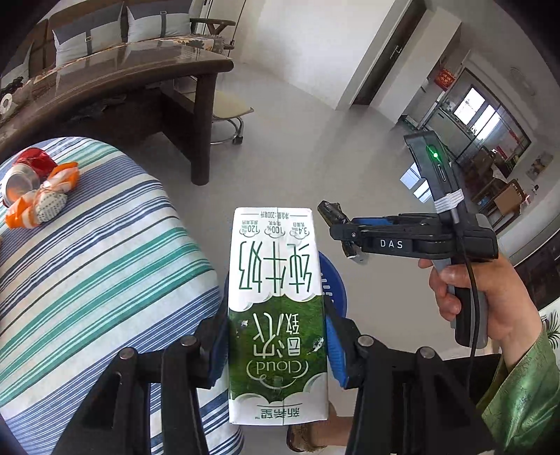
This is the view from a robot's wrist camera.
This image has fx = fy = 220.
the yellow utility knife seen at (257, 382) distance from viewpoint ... Can't see any yellow utility knife
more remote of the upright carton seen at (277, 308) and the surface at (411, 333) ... The surface at (411, 333)
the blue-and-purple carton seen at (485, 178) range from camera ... No blue-and-purple carton in view
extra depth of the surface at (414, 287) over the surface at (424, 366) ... 84 cm
